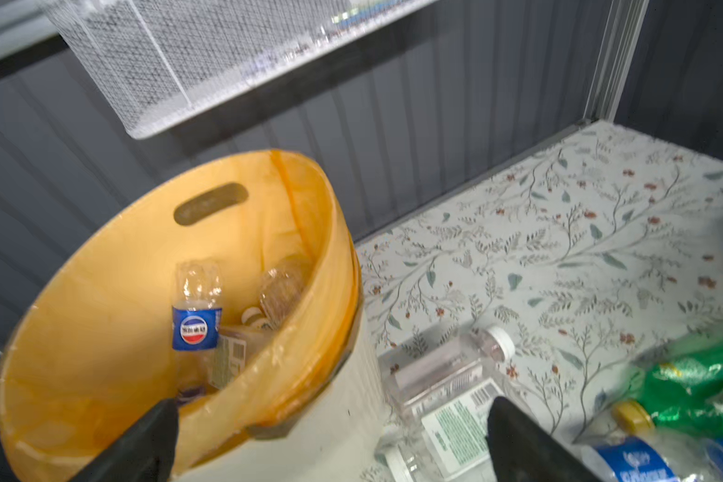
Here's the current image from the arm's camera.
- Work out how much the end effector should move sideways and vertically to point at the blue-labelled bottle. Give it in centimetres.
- You'd go 25.5 cm to the right and 19.0 cm down.
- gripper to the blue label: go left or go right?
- Left!
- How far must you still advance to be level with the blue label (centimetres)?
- Roughly 20.0 cm ahead of the tips.
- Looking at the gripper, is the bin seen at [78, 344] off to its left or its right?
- Looks like left.
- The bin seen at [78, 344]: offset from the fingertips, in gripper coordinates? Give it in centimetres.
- In the gripper's frame, the offset from the fingertips to the bin seen at [78, 344] is 22.0 cm to the left, 11.5 cm down and 14.2 cm forward.
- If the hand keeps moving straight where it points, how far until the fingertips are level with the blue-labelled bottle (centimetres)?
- Still 8.3 cm.
